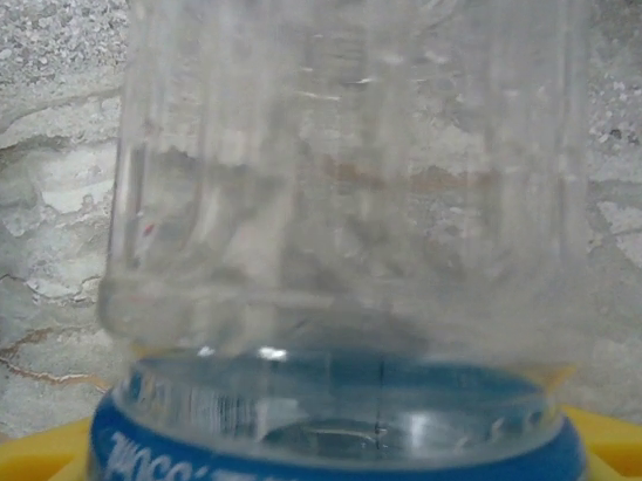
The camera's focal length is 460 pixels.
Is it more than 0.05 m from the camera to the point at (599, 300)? Yep.
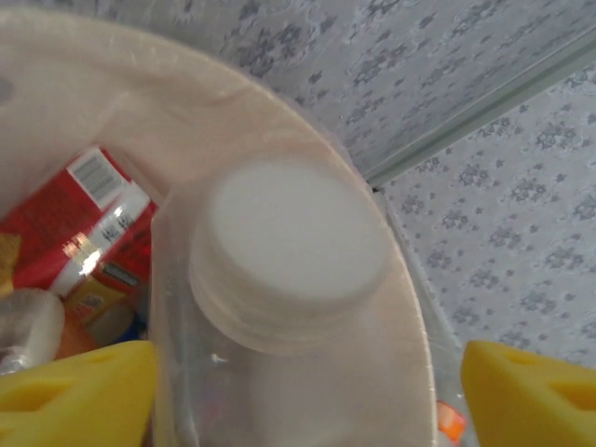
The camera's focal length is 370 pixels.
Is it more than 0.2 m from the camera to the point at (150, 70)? Nope.
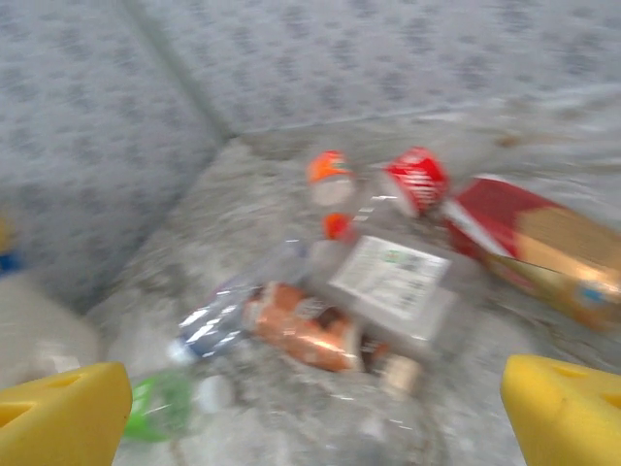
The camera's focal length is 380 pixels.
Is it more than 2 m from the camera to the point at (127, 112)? Nope.
